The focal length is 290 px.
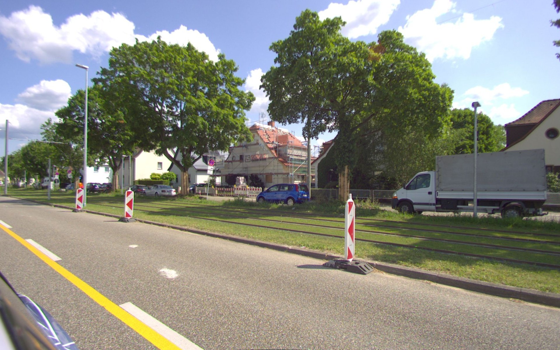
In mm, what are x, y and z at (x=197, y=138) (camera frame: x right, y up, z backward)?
(-7280, 3215, -26917)

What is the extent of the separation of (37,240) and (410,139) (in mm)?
20616

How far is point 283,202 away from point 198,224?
937cm

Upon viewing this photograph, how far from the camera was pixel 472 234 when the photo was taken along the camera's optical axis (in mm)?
8581

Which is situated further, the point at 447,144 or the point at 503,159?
the point at 447,144

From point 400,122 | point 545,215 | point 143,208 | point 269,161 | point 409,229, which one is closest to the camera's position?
point 409,229

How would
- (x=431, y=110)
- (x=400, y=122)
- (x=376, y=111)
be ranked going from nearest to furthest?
1. (x=400, y=122)
2. (x=431, y=110)
3. (x=376, y=111)

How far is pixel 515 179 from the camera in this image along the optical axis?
449 inches

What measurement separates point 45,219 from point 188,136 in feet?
44.6

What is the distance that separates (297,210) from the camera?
634 inches

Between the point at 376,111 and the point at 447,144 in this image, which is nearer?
the point at 376,111

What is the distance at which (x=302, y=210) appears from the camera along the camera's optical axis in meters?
16.0

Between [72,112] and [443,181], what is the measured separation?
3897cm

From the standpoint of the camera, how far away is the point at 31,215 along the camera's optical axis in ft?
44.3

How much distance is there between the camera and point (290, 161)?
128ft

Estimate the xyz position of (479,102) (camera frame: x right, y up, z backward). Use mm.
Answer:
(8022, 2727, -11438)

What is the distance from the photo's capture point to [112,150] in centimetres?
3650

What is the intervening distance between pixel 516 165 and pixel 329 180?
2184 centimetres

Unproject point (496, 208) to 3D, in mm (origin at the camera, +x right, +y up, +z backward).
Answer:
(9124, -1393, -12039)

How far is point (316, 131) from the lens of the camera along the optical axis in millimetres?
18608

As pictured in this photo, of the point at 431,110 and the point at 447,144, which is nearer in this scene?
the point at 431,110

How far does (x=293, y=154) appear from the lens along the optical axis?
118 ft

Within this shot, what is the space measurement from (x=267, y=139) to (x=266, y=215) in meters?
27.6
